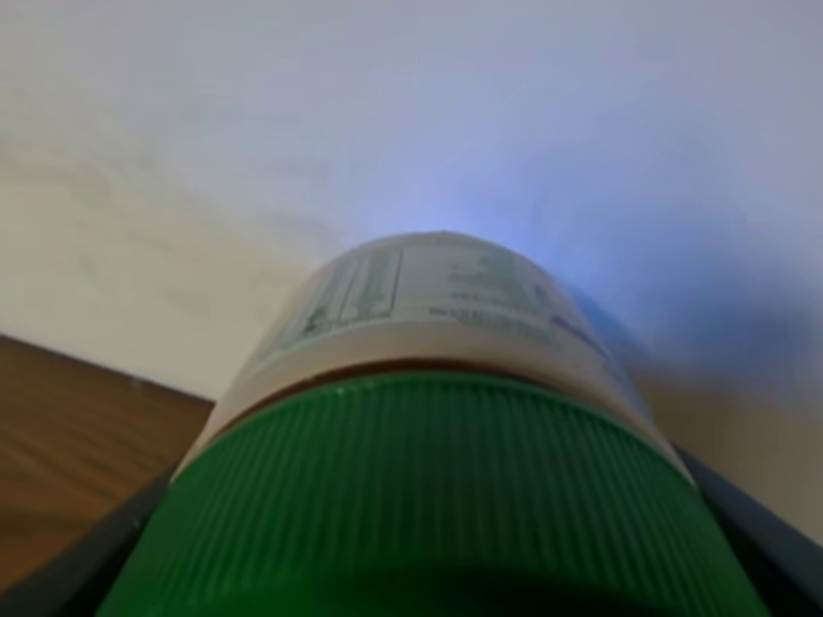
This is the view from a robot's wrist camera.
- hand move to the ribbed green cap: right by 0 cm, up by 3 cm, back by 3 cm
